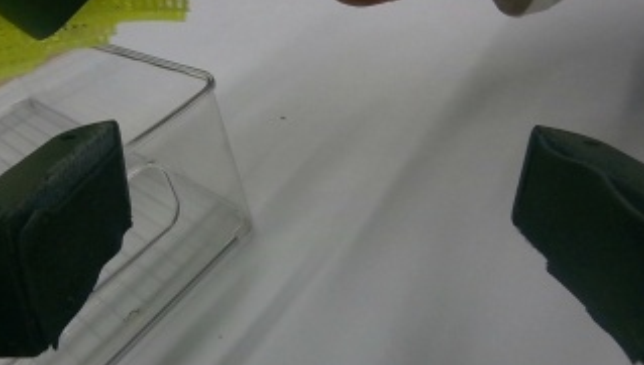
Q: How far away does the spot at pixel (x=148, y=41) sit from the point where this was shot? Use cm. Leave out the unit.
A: 38.9
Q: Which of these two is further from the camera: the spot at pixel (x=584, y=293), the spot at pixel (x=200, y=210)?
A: spot at pixel (x=200, y=210)
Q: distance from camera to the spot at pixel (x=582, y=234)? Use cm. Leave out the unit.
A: 8.0
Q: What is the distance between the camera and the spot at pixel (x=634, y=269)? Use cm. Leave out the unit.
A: 7.1
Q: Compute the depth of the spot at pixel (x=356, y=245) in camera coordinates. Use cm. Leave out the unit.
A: 19.2
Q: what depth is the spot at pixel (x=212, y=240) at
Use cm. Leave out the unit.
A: 19.1
